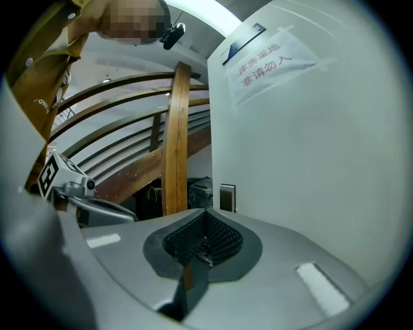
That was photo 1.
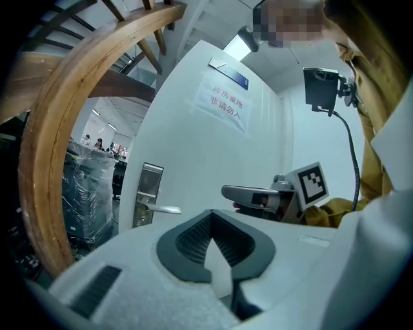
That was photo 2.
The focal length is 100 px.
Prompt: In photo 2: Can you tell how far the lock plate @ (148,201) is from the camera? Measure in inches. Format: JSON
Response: {"result_in": 11.8}

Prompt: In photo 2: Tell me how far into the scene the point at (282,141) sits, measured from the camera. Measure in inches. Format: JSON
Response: {"result_in": 25.3}

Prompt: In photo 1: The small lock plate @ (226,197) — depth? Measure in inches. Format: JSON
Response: {"result_in": 13.2}

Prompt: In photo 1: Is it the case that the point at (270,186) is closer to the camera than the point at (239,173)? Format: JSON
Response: {"result": true}

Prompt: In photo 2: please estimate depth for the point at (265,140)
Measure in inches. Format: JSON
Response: {"result_in": 21.6}

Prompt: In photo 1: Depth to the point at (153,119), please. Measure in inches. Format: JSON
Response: {"result_in": 72.5}

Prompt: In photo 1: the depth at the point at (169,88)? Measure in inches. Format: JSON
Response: {"result_in": 27.0}

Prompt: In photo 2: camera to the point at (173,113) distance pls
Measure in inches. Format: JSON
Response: {"result_in": 13.2}

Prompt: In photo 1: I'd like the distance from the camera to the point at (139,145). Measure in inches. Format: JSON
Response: {"result_in": 65.4}

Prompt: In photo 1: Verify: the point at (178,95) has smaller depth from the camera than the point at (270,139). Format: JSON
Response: {"result": false}

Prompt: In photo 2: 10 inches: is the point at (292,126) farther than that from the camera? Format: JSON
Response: {"result": true}

